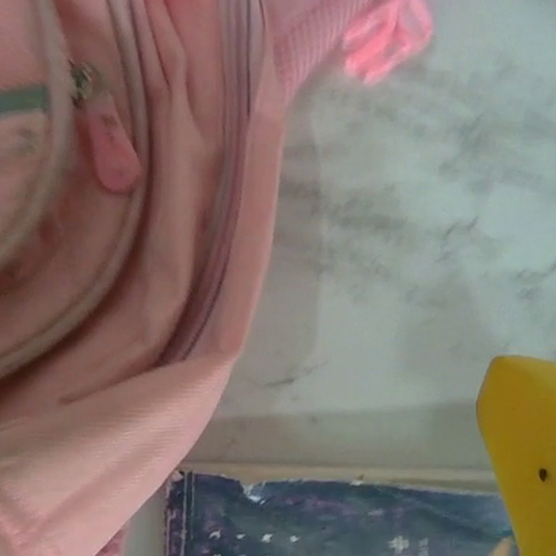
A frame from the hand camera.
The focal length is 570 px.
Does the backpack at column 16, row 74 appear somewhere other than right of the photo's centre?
Yes.

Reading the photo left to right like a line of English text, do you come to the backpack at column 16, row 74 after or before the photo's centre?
Before.

